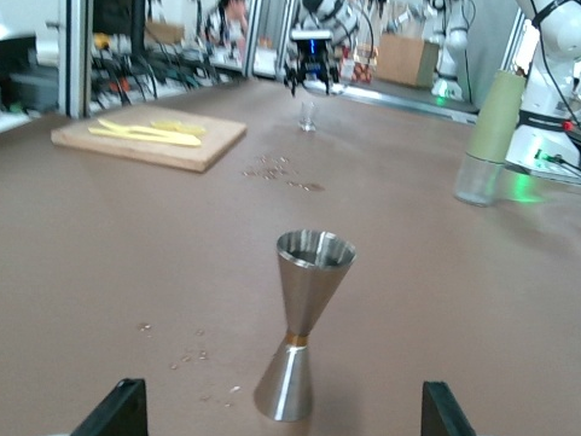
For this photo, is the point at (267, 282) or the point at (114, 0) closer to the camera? The point at (267, 282).
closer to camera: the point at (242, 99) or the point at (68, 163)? The point at (68, 163).
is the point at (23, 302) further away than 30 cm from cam Yes.
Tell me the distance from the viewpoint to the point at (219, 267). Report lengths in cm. Approx. 47.1 cm.
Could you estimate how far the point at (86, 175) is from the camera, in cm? Approx. 63.6 cm.
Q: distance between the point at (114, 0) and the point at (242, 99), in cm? Approx. 49.8 cm.
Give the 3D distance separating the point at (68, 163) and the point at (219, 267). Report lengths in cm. Approx. 33.5 cm.
